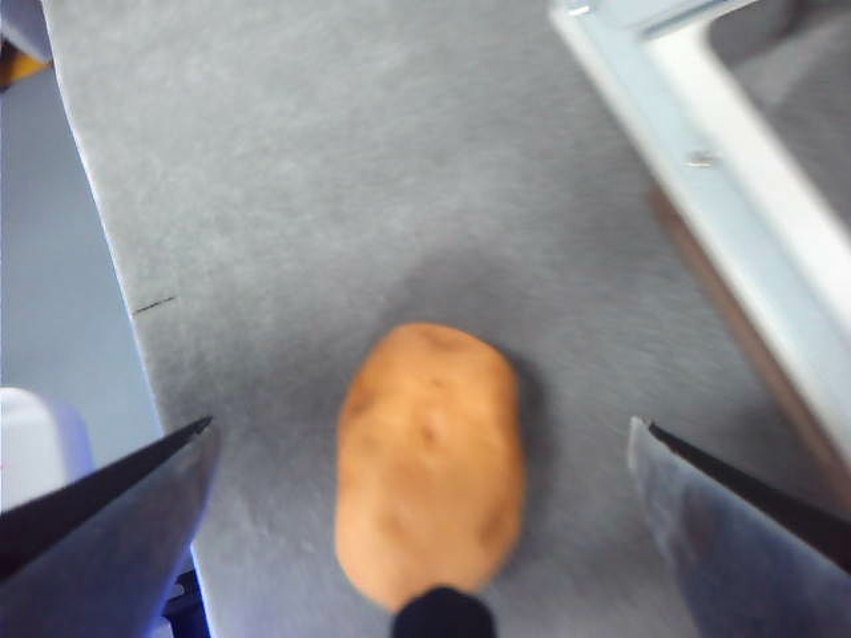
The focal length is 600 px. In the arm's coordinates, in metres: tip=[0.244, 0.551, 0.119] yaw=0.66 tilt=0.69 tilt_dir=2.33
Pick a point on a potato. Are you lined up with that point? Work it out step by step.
Potato: at (430, 457)
Where the gripper would land if lowered vertically: (446, 452)
Error right in the image ~ -0.005 m
Error up in the image ~ -0.001 m
Image right, in the arm's axes = (cos(yaw), sin(yaw)) = (cos(0.66), sin(0.66)) = (0.790, 0.613)
Image up, in the arm's axes = (-sin(yaw), cos(yaw)) = (-0.613, 0.790)
Move = error right * image right + error up * image up = -0.005 * (0.790, 0.613) + (-0.001) * (-0.613, 0.790) = (-0.003, -0.004) m
Target = tip + move = (0.244, 0.551) + (-0.003, -0.004) = (0.241, 0.547) m
Length of the move = sqrt((-0.003)**2 + (-0.004)**2) = 0.005 m
Lined up (within 0.02 m)? 0.005 < 0.02, so yes
